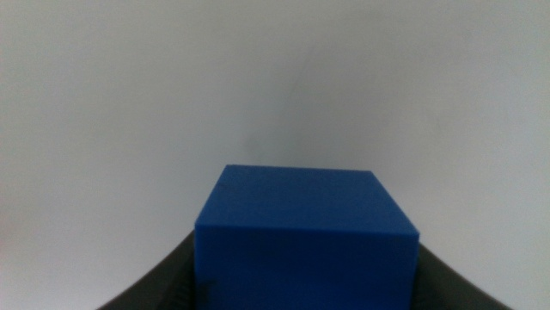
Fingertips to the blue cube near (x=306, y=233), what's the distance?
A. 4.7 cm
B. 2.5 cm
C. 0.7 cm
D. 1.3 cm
B
